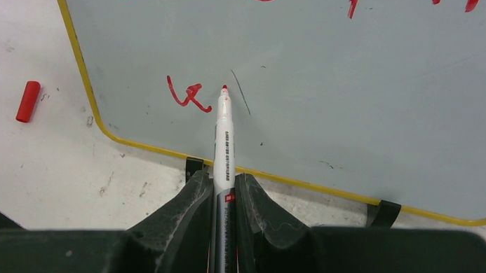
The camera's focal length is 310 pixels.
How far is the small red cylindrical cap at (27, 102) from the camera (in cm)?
31.7
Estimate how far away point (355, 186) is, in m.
0.215
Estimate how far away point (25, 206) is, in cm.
26.9
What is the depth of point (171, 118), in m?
0.226
